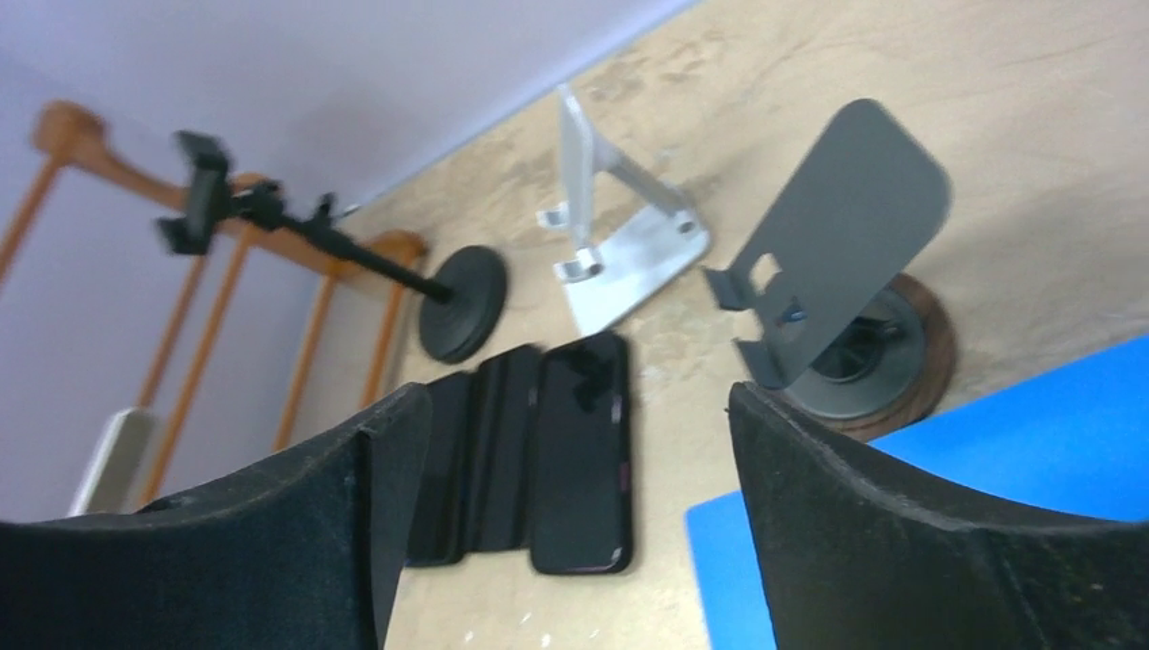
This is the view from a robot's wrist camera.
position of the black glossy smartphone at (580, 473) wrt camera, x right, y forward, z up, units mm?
(-3, 365, -86)

